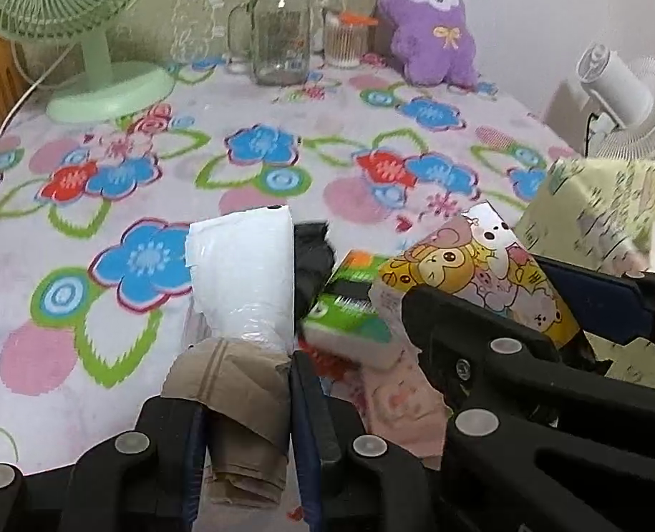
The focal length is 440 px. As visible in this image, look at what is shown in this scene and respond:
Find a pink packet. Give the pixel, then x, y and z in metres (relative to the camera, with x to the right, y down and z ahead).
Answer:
(397,394), at (0.039, 0.068, 0.227)

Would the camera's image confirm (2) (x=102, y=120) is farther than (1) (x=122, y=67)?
No

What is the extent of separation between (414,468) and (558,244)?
0.720 ft

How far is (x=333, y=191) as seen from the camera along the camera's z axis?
368mm

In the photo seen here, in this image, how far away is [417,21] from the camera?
53.8 cm

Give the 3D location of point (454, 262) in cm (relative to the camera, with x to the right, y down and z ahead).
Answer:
(4.0, -0.1, 13.2)

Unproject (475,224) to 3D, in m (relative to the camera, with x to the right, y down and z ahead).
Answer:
(0.050, -0.013, 0.140)

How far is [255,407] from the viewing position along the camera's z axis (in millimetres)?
98

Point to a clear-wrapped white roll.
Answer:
(240, 280)

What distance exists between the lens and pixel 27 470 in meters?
0.173

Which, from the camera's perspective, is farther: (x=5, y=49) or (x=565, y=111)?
(x=565, y=111)

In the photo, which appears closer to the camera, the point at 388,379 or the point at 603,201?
the point at 388,379

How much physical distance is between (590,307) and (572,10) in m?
0.887

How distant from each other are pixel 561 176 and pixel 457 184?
16.0cm

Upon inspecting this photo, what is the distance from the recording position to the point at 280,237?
0.453 feet

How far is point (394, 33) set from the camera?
0.572 metres

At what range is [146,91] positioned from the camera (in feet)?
1.554

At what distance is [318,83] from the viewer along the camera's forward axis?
54.7cm

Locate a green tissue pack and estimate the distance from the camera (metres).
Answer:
(345, 305), 0.246 metres

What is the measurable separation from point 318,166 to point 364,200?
0.062 metres
